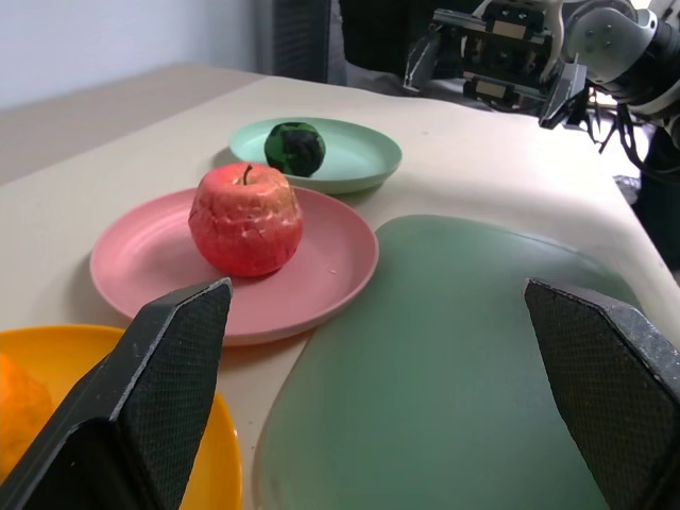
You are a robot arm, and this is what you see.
At what distance from the camera does the spot at pixel (x=633, y=261) appear, in mm?
=> 363 millimeters
How much distance separates the camera from the spot at pixel (x=85, y=89), in mm?
=> 653 millimeters
Depth of the spot at pixel (x=418, y=311) from the viewer, in mm?
=> 280 millimeters
How far away does the spot at pixel (x=114, y=232) sit from the point where this was shot, in mm?
=> 292 millimeters
please estimate depth for the spot at pixel (x=380, y=451)
(Unit: mm)
=> 197 millimeters
depth of the spot at pixel (x=559, y=208)
(Unit: mm)
=> 439 millimeters
Give the depth of the spot at pixel (x=652, y=328) relative to the camera. (Unit: mm)
=> 69 millimeters
If you measured straight from the spot at pixel (x=559, y=208) to the spot at pixel (x=380, y=451) with a ruler, what would you get, in mm?
=> 352 millimeters
